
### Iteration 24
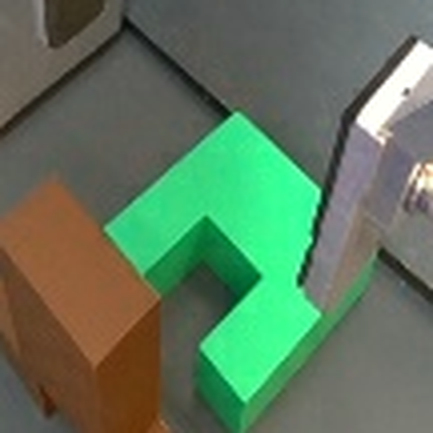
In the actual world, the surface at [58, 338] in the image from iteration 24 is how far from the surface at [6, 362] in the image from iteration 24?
The direct distance between the surface at [58, 338] in the image from iteration 24 and the surface at [6, 362] in the image from iteration 24 works out to 4.2 inches.
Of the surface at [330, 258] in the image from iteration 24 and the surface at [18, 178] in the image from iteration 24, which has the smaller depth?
In the comparison between the surface at [330, 258] in the image from iteration 24 and the surface at [18, 178] in the image from iteration 24, the closer to the camera is the surface at [330, 258] in the image from iteration 24.

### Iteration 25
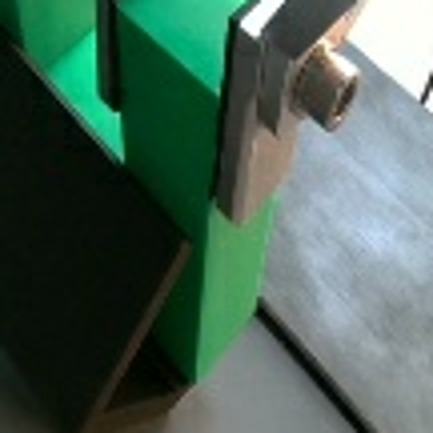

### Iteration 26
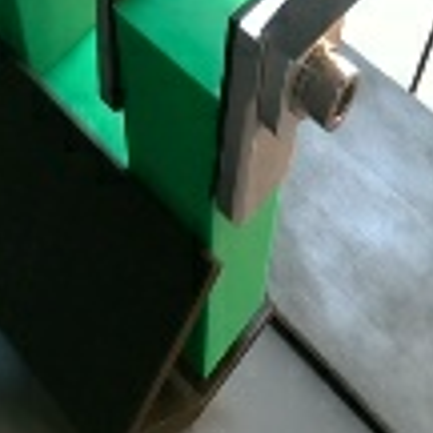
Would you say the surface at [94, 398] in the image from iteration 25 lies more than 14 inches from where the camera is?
Nope
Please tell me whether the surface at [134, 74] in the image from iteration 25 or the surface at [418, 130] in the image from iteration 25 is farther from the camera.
Of the surface at [134, 74] in the image from iteration 25 and the surface at [418, 130] in the image from iteration 25, the one sitting further away is the surface at [418, 130] in the image from iteration 25.
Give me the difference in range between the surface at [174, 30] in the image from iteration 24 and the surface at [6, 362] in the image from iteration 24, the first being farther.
The depth offset of the surface at [174, 30] in the image from iteration 24 relative to the surface at [6, 362] in the image from iteration 24 is 4.4 inches.
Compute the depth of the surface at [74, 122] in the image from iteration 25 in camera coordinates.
In camera coordinates, the surface at [74, 122] in the image from iteration 25 has a depth of 6.2 inches.
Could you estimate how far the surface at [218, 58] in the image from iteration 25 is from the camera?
The range from the camera to the surface at [218, 58] in the image from iteration 25 is 5.0 inches.
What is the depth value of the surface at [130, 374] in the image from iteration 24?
The surface at [130, 374] in the image from iteration 24 is at a depth of 8.9 inches.
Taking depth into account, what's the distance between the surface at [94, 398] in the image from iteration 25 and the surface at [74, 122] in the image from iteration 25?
The vector from the surface at [94, 398] in the image from iteration 25 to the surface at [74, 122] in the image from iteration 25 has a length of 2.1 inches.
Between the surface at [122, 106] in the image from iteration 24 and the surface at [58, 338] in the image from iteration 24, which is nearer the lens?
Comparing the surface at [58, 338] in the image from iteration 24 and the surface at [122, 106] in the image from iteration 24, the smaller distance from the camera belongs to the surface at [58, 338] in the image from iteration 24.
